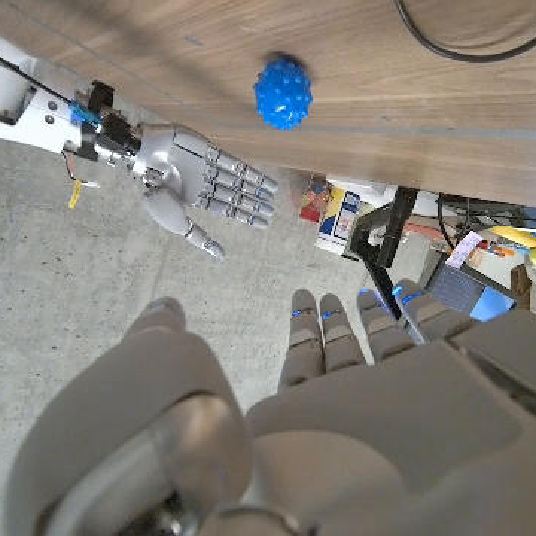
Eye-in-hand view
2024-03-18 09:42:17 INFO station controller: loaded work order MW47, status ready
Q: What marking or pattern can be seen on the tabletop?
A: The tabletop has a wood grain pattern.
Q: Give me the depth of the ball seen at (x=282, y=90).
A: 32.4 cm
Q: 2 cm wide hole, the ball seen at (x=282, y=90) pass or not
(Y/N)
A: N
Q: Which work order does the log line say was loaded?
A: MW47
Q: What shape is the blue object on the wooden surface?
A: It is round, like a sphere.
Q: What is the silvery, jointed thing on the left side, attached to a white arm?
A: It is a robotic hand.
